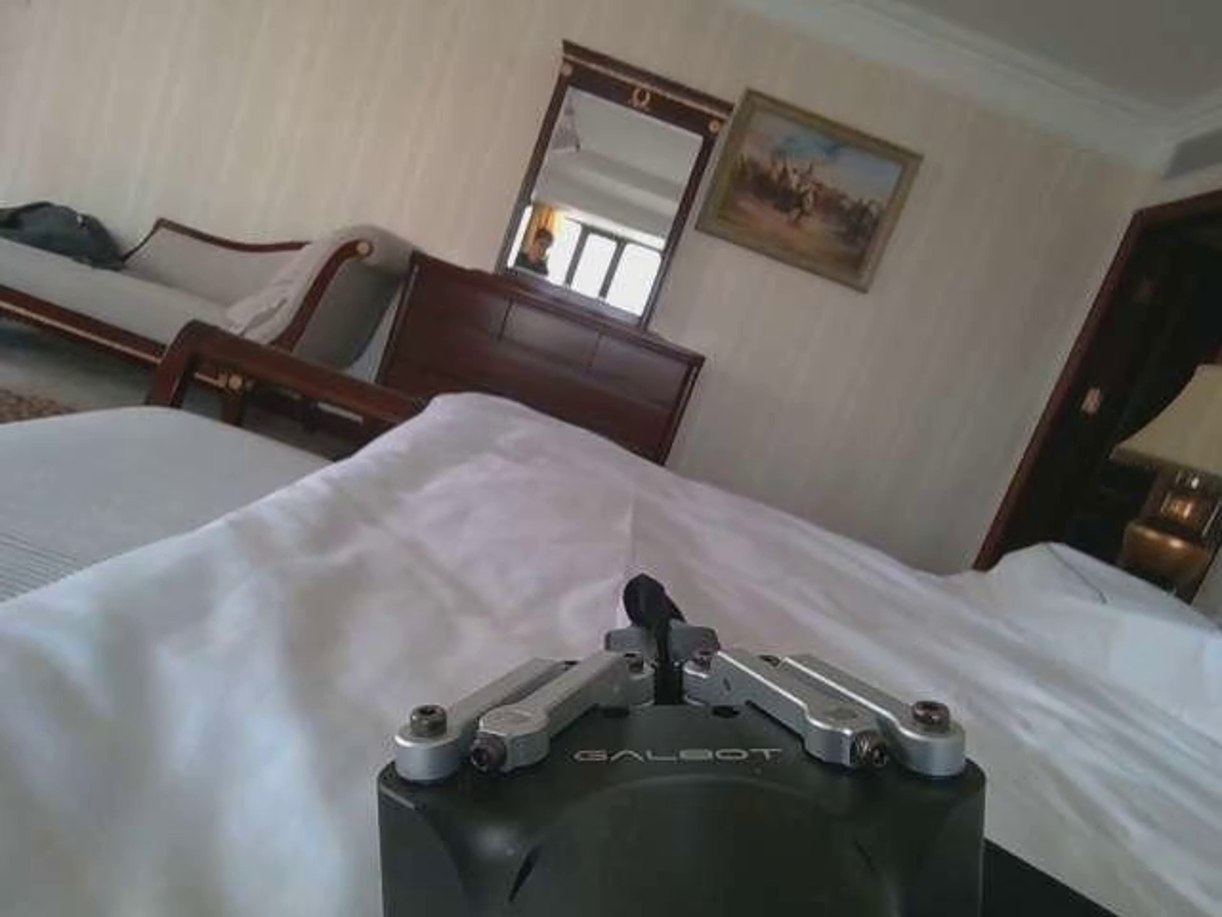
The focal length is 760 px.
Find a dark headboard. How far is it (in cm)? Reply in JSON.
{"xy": [472, 329], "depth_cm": 282.6}
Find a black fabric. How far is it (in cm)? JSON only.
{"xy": [52, 228], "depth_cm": 285.2}
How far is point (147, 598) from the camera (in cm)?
36.0
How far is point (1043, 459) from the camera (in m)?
3.25
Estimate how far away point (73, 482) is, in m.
0.86
